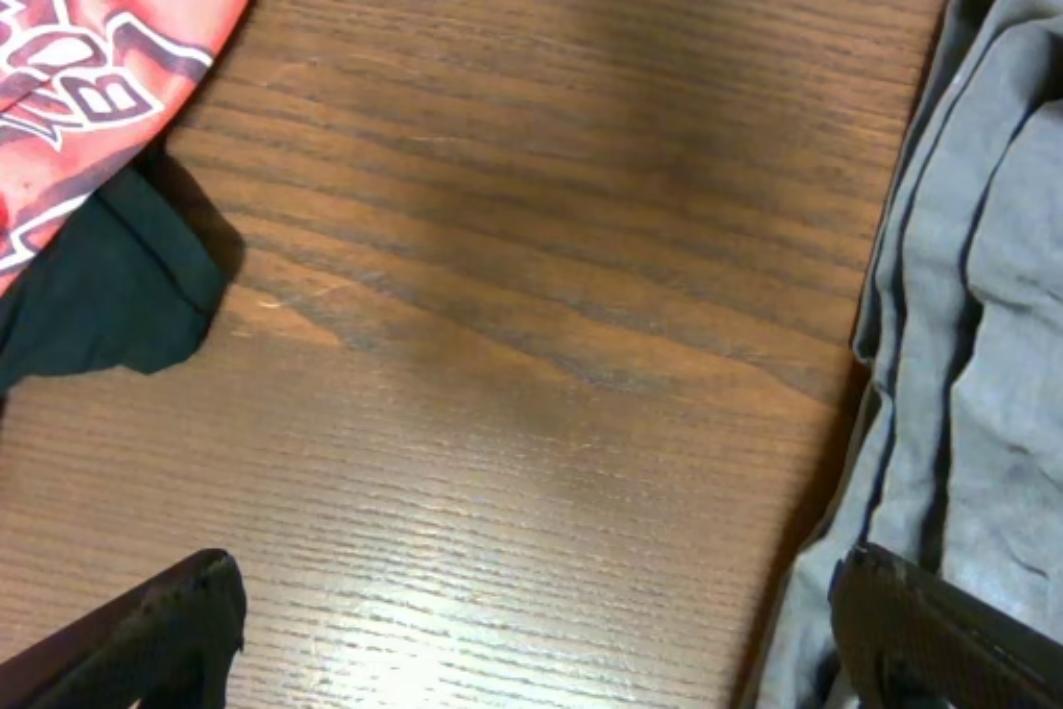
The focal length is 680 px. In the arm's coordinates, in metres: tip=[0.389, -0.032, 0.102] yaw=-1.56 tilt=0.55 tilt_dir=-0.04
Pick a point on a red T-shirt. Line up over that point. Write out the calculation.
Red T-shirt: pixel (40, 61)
Spot straight below the gripper: (521, 486)
Gap right in the picture ≈ -0.143 m
Gap up in the picture ≈ 0.122 m
Picture right, in the arm's axes = (cos(yaw), sin(yaw)) = (cos(-1.56), sin(-1.56)) = (0.011, -1.000)
Picture up, in the arm's axes = (-sin(yaw), cos(yaw)) = (1.000, 0.011)
Move = gap right × picture right + gap up × picture up = -0.143 × (0.011, -1.000) + 0.122 × (1.000, 0.011) = (0.120, 0.144) m
Goal = tip + move = (0.389, -0.032) + (0.120, 0.144) = (0.509, 0.112) m
Length of the move = √(0.120² + 0.144²) = 0.187 m
Already lined up (within 0.02 m)? 0.187 ≥ 0.02, so no
